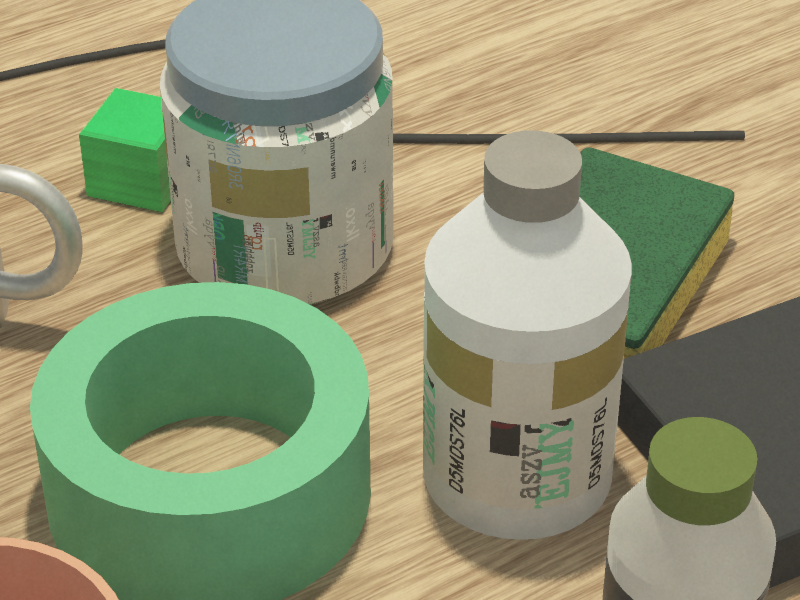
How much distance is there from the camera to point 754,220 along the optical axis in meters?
0.811

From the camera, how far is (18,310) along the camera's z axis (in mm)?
771

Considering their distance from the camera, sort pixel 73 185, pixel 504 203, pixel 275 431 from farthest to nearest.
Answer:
pixel 73 185
pixel 275 431
pixel 504 203

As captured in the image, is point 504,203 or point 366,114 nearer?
point 504,203

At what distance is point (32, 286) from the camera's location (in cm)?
74.2

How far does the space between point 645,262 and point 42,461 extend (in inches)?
9.44

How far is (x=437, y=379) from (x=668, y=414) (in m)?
0.089

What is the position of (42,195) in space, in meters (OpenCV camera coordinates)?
(-0.127, -0.037, 0.712)

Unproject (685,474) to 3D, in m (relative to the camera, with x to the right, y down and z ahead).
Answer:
(0.079, 0.048, 0.557)

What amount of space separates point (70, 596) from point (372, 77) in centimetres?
24.2

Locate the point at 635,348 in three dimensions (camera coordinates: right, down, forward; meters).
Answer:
(0.085, 0.017, 0.722)

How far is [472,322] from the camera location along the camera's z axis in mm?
624

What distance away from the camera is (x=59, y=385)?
2.194ft

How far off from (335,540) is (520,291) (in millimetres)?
111

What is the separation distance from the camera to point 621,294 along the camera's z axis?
632 mm

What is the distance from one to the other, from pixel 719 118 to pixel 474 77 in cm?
10.9

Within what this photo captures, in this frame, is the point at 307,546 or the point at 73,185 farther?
the point at 73,185

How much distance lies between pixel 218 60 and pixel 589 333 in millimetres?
183

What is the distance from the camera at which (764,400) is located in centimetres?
69.6

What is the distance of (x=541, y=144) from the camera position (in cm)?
62.3

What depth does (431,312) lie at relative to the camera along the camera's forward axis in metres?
0.642

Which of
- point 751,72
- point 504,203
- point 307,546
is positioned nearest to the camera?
point 504,203
